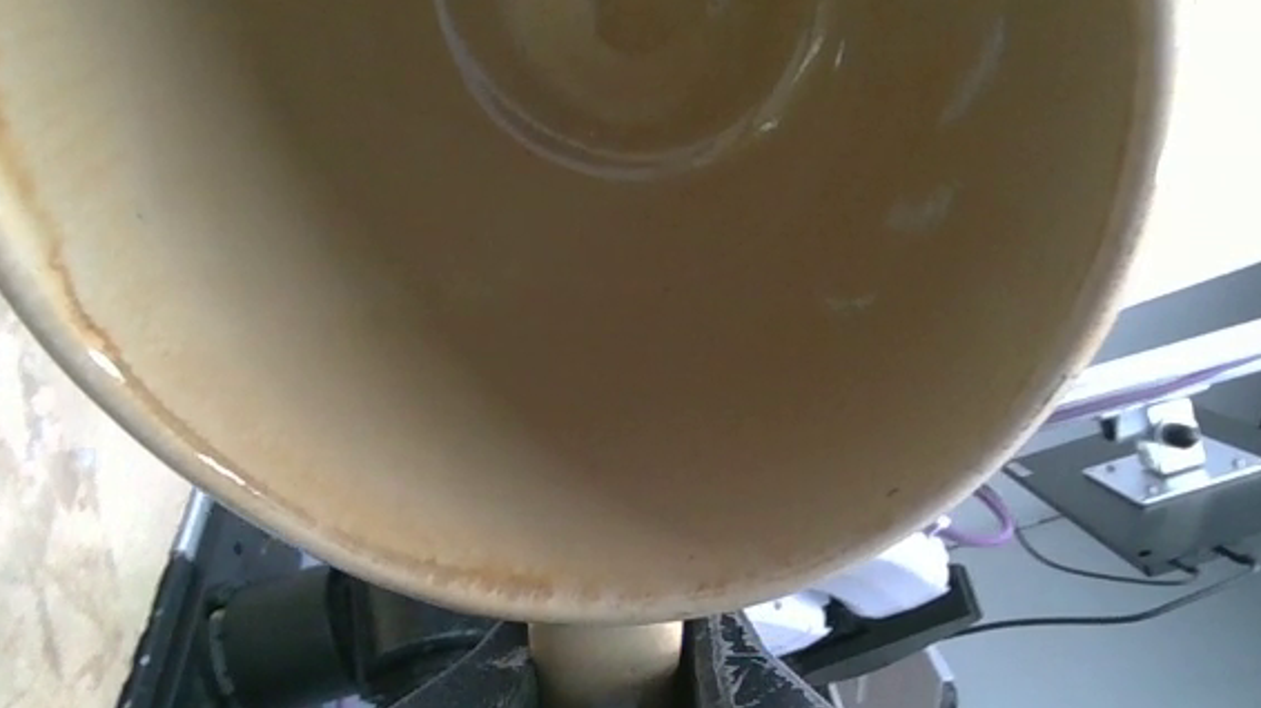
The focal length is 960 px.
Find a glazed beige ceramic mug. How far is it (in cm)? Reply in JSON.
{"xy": [558, 217], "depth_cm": 12.4}
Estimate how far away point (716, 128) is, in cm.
12.7
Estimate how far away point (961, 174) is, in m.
0.096
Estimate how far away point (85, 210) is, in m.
0.082
